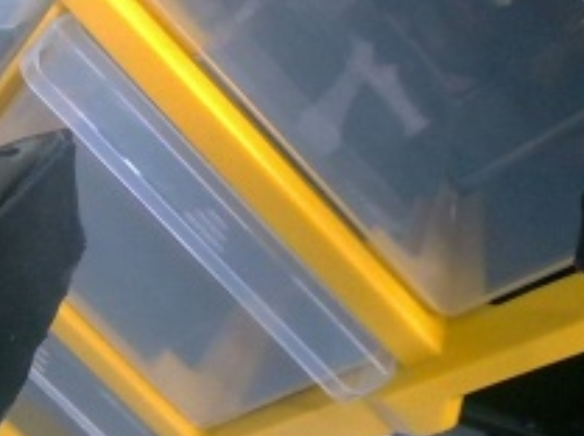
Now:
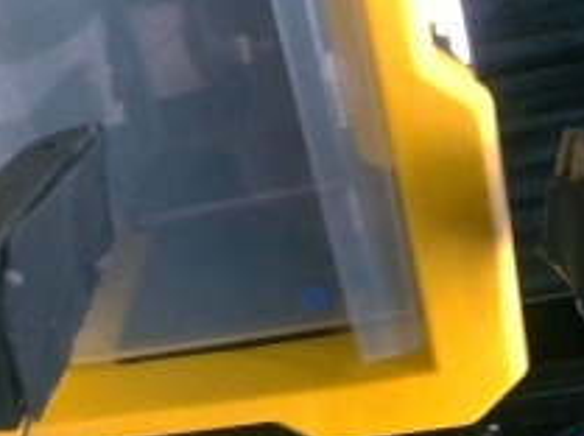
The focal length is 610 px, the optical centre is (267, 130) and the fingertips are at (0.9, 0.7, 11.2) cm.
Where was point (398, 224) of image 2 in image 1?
out of view
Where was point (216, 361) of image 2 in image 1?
[581, 280]
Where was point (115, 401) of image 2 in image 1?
[500, 337]
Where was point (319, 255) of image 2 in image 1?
out of view
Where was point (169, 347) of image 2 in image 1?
[531, 278]
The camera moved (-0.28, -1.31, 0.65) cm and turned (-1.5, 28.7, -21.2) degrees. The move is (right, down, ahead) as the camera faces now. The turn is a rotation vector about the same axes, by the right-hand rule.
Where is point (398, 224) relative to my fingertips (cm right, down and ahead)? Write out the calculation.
Match in image 1: out of view, so can't triangulate
Depth ~ 10.6 cm
Right of the camera = (x - centre x) * depth / focal length = (398 - 267) * 10.6 / 610 = 2.3 cm
Down from the camera = (y - centre y) * depth / focal length = (224 - 130) * 10.6 / 610 = 1.6 cm
From the fingertips = (right, down, depth) - fingertips = (2.3, 1.6, 10.6) - (0.9, 0.7, 11.2) = (1.4, 0.9, -0.6) cm
Between the fingers? yes
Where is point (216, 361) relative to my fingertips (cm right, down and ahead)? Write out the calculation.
Match in image 1: (581, 280)
Lens distortion: small
Without the rotation = (581, 280) rotated by (1.5, -28.7, 21.2) degrees = (194, 290)
Disparity in y = 290 - 361 = -71 px
Pixels from centre = 290 - 130 = 160 px
Depth = (focal length * move down - pixels from centre * move ahead) / disparity = (610 * (-1.31) - 160 * 0.65) / (-71) = (-799.1 - 104) / (-71) = -903.1 / (-71) = 12.7 cm
Right of the camera = (x - centre x) * depth / focal length = (216 - 267) * 12.7 / 610 = -1.1 cm
Down from the camera = (y - centre y) * depth / focal length = (361 - 130) * 12.7 / 610 = 4.8 cm
From the fingertips = (right, down, depth) - fingertips = (-1.1, 4.8, 12.7) - (0.9, 0.7, 11.2) = (-2.0, 4.1, 1.5) cm
Between the fingers? no
